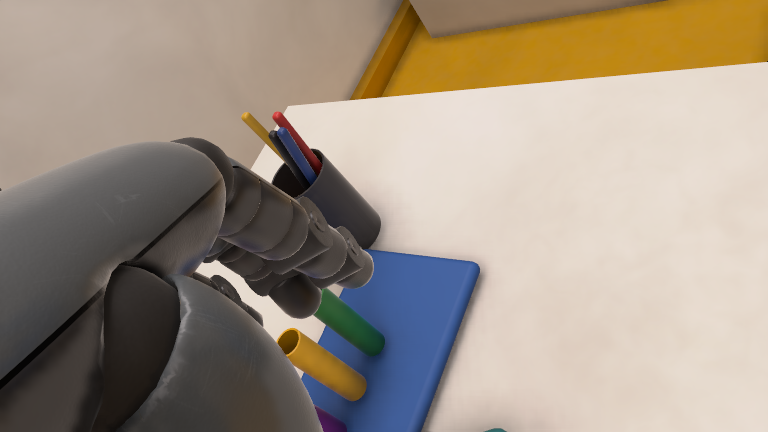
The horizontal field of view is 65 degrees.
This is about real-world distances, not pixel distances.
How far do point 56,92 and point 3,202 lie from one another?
1432 millimetres

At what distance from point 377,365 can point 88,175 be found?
41.1cm

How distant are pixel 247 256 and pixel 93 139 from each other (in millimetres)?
1359

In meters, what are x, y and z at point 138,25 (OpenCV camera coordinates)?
(-0.595, -0.462, 1.454)

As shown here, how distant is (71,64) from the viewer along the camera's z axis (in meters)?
1.339

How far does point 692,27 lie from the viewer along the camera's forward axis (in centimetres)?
154.5

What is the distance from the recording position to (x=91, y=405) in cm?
7.1

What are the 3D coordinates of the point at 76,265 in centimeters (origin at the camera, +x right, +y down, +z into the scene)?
(-3.9, 0.6, 7.6)

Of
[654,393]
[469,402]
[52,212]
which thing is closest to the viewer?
[52,212]

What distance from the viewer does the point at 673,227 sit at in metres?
0.434

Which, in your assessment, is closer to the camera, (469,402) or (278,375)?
(278,375)

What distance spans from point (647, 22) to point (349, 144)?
1285 mm

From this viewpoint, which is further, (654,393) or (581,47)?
(581,47)

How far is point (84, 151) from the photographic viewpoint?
54.00 inches

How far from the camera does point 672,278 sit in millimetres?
414

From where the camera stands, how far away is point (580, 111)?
54.4 centimetres

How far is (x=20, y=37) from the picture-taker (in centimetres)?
125.8

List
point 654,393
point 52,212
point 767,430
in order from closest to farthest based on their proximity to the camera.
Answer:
point 52,212 → point 767,430 → point 654,393

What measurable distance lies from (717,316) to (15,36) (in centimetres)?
138.0

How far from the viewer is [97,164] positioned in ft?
0.328

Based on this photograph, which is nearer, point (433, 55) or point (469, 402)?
point (469, 402)

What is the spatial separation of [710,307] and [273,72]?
157.2 cm

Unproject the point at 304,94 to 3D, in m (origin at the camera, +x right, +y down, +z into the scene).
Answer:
(-0.249, -0.381, 1.884)
